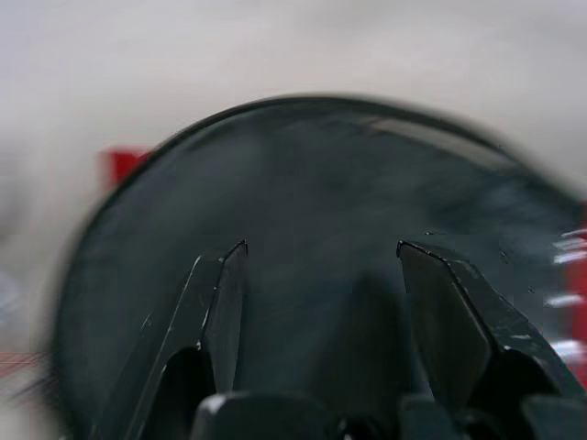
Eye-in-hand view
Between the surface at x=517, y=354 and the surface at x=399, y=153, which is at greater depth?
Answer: the surface at x=399, y=153
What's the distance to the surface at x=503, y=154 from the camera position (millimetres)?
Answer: ~152 mm
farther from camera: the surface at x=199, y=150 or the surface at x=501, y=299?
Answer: the surface at x=199, y=150
